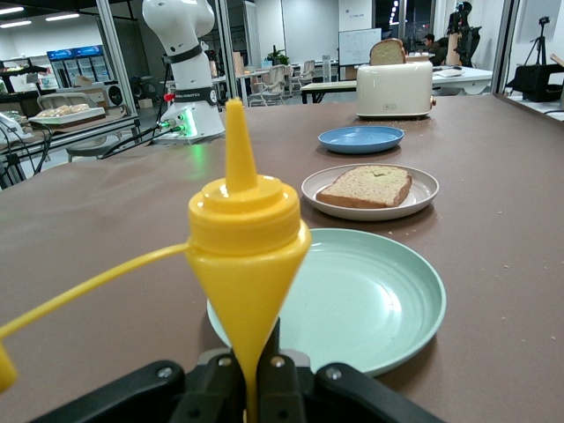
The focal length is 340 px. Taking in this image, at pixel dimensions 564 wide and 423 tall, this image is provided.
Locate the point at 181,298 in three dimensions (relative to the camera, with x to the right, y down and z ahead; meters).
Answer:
(-0.100, 0.084, 0.333)

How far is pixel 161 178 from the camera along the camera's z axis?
0.703 m

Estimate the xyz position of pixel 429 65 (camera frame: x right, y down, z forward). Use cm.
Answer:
(44.2, -44.8, 102.9)

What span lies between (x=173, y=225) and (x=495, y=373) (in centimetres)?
41.2

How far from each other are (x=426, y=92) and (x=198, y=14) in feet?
2.328

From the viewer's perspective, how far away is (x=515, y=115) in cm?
99.9

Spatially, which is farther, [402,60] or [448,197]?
[402,60]

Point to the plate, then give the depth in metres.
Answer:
[423, 189], 0.504 metres

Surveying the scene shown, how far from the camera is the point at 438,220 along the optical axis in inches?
17.20

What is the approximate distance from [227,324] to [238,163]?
0.170ft

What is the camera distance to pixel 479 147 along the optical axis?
72.2 centimetres

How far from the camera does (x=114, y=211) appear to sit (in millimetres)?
555

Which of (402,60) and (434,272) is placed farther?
(402,60)

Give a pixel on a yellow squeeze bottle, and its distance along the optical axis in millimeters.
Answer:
(247,248), 102 millimeters

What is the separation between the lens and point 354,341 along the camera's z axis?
0.257 m

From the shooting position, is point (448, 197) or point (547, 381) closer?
point (547, 381)

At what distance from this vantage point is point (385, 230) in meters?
0.424

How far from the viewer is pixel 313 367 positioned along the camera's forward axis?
0.783ft

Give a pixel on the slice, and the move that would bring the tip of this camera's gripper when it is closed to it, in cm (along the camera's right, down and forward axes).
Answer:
(365, 188), offset (13.1, -9.6, 34.1)

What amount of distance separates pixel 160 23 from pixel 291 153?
0.522 m
